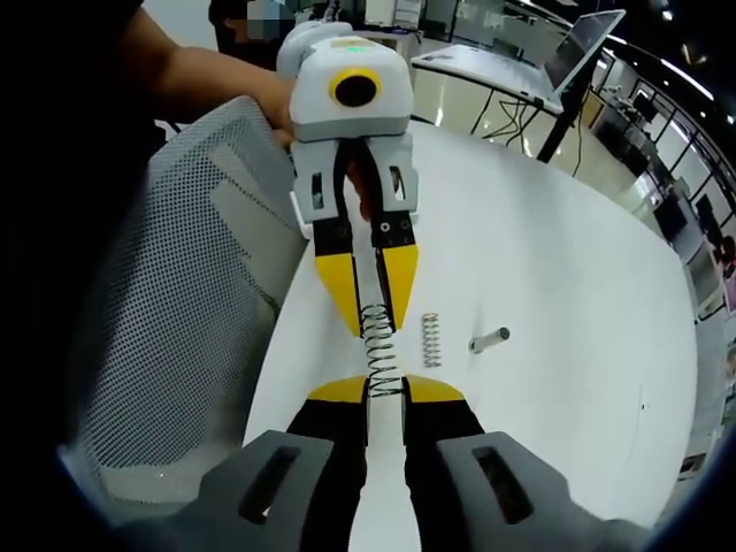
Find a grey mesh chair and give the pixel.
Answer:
[185,299]

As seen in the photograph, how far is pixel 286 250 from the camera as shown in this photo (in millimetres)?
289

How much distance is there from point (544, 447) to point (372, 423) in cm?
19.8

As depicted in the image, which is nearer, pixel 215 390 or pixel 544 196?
pixel 215 390

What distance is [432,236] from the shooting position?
0.930 ft

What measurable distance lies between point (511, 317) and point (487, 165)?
27.2 cm

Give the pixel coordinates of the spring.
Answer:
[380, 346]

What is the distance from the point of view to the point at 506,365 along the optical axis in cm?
21.3

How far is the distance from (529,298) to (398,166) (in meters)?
0.22

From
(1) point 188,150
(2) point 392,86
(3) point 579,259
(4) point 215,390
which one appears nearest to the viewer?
(2) point 392,86

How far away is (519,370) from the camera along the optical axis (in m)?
0.21

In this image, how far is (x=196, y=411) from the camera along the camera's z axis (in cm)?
14.8

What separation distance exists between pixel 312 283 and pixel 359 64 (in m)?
0.21

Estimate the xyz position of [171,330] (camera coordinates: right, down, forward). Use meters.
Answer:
(-0.166, 0.047, 0.140)

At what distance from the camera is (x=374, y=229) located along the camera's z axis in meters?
0.14

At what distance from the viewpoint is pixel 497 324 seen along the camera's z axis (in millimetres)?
234

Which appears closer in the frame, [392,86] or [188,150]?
[392,86]

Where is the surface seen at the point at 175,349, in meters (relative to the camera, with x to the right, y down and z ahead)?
(-0.166, 0.063, 0.141)

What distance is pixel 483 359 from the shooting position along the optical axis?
21.6cm
